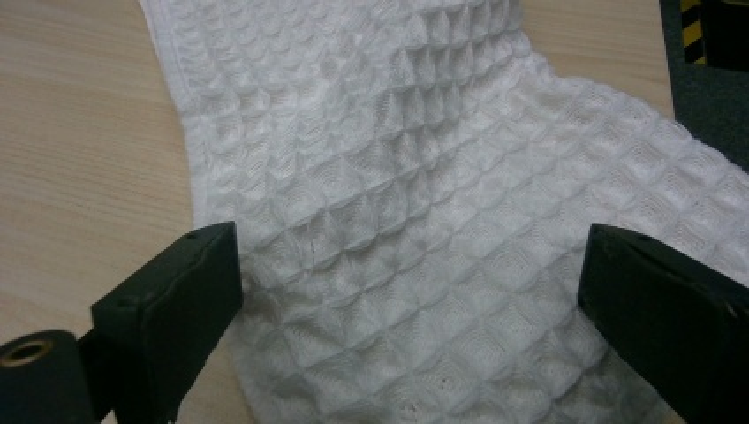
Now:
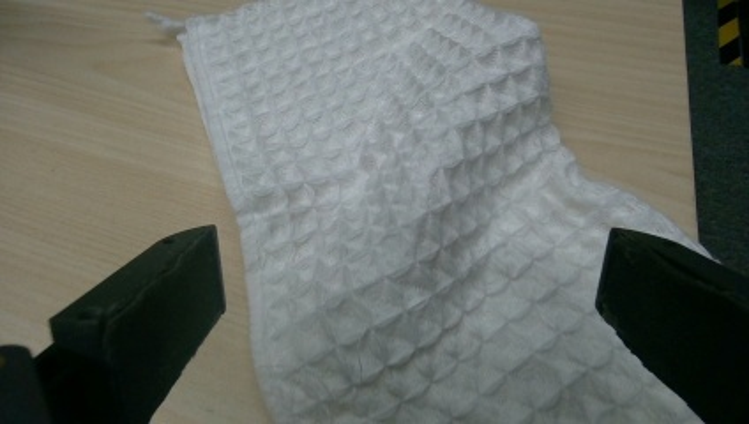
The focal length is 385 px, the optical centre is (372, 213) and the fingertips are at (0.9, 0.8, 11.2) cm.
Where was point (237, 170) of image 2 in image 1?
[184, 74]
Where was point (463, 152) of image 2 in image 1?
[427, 39]
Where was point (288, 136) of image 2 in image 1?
[245, 50]
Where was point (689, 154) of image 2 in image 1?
[664, 65]
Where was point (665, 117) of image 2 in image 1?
[637, 32]
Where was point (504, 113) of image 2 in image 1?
[471, 7]
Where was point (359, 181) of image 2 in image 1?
[319, 89]
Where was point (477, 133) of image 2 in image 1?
[443, 23]
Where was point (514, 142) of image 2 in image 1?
[483, 42]
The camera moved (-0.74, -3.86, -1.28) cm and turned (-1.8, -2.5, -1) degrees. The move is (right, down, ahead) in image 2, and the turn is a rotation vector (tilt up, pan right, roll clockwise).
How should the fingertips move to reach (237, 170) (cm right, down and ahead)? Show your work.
In image 1: (184, 74)
Lens distortion: small
With the camera's turn undone = (184, 74) rotated by (1.8, 2.5, 1) degrees = (205, 60)
Parallax in y = 60 - 170 = -110 px
Pixels from centre = 60 - 213 = -153 px
Depth = (focal length * move down - pixels from centre * move ahead) / parallax = (385 * (-3.86) - (-153) * (-1.28)) / (-110) = (-1486.1 - 195.84) / (-110) = -1681.94 / (-110) = 15.3 cm
Right of the camera = (x - centre x) * depth / focal length = (237 - 372) * 15.3 / 385 = -5.4 cm
Down from the camera = (y - centre y) * depth / focal length = (170 - 213) * 15.3 / 385 = -1.7 cm
Offset = (right, down, depth) - fingertips = (-5.4, -1.7, 15.3) - (0.9, 0.8, 11.2) = (-6.3, -2.5, 4.1) cm
Between the fingers? no
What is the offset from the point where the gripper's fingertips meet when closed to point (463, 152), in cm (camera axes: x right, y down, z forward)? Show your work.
In image 1: (427, 39)
Lens distortion: small
With the camera's turn undone = (427, 39) rotated by (1.8, 2.5, 1) degrees = (448, 24)
Parallax in y = 24 - 152 = -128 px
Pixels from centre = 24 - 213 = -189 px
Depth = (focal length * move down - pixels from centre * move ahead) / parallax = (385 * (-3.86) - (-189) * (-1.28)) / (-128) = (-1486.1 - 241.92) / (-128) = -1728.02 / (-128) = 13.5 cm
Right of the camera = (x - centre x) * depth / focal length = (463 - 372) * 13.5 / 385 = 3.2 cm
Down from the camera = (y - centre y) * depth / focal length = (152 - 213) * 13.5 / 385 = -2.1 cm
Offset = (right, down, depth) - fingertips = (3.2, -2.1, 13.5) - (0.9, 0.8, 11.2) = (2.3, -2.9, 2.3) cm
Between the fingers? no
